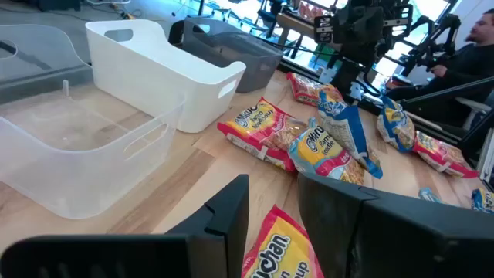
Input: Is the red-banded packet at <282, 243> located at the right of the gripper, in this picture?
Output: Yep
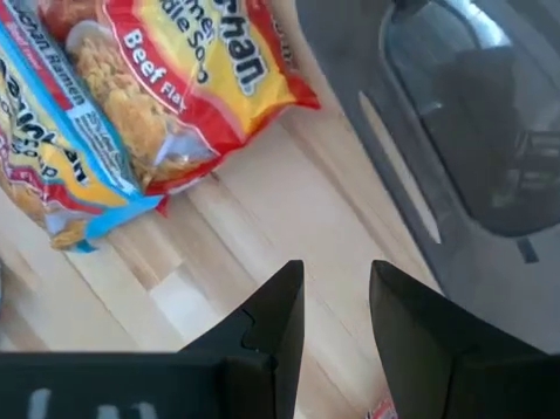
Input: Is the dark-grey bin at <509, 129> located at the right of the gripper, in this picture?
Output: Yep
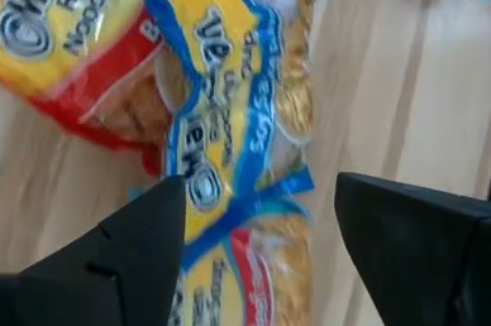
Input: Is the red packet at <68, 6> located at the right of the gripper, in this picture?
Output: Nope
